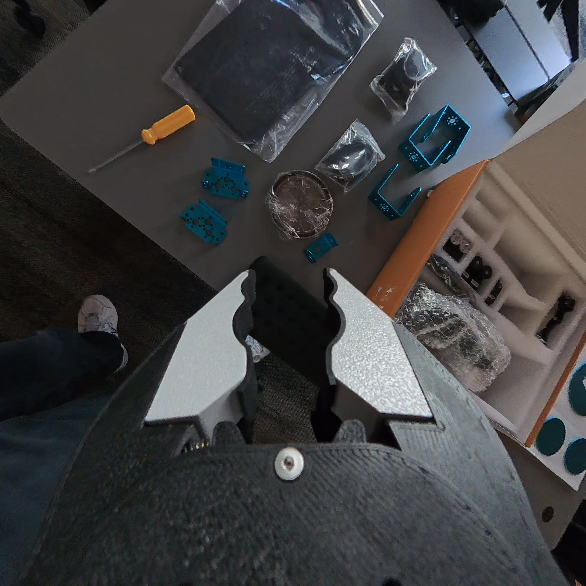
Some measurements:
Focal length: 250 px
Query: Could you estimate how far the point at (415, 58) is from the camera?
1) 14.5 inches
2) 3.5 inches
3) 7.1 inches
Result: 1
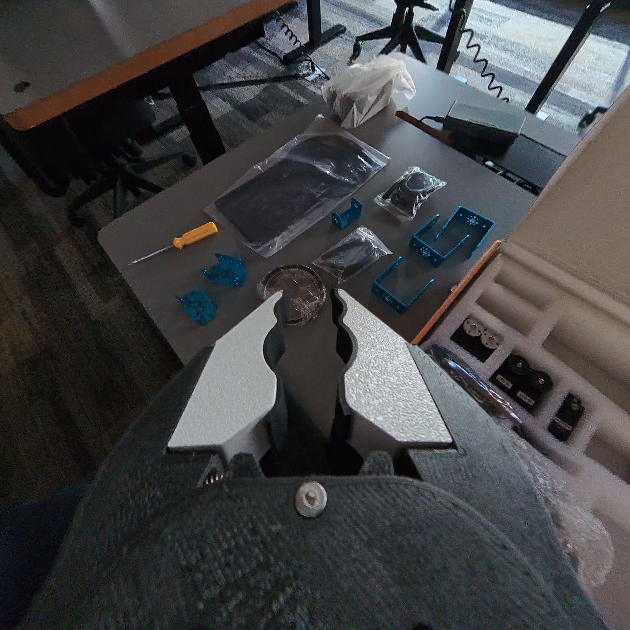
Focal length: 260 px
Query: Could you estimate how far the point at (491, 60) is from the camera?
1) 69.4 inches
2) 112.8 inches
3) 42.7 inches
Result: 1
